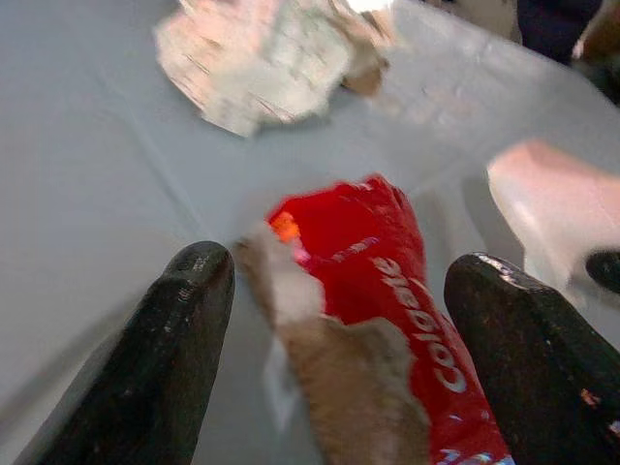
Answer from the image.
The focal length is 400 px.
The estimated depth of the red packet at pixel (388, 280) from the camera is 11.9 cm.
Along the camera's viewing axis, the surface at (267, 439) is 10.5 cm out.
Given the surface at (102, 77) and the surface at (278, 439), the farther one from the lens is the surface at (102, 77).
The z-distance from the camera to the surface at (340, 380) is 11.0 cm.
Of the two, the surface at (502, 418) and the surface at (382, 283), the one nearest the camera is the surface at (502, 418).
